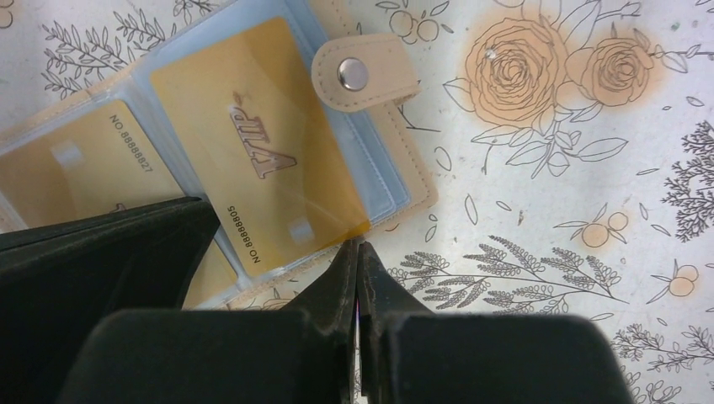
what is distance between the gold card @ (242, 104) and the wallet @ (229, 122)
Reply in plain English.
The wallet @ (229, 122) lies at a distance from the gold card @ (242, 104) of about 0.008 m.

From this photo, how wide is the gold card @ (242, 104)? Reply in plain English.
Measured across, the gold card @ (242, 104) comes to 0.054 m.

How far away does the wallet @ (229, 122) sit from the point where this was shot? Reply in plain English.
The picture puts the wallet @ (229, 122) at a depth of 0.134 m.

longest dimension the gold card @ (242, 104)
Reply in plain English.
The length of the gold card @ (242, 104) is about 0.086 m.

Estimate the distance between the camera and the gold card @ (242, 104). Reply in plain English.
In camera coordinates, the gold card @ (242, 104) has a depth of 0.133 m.

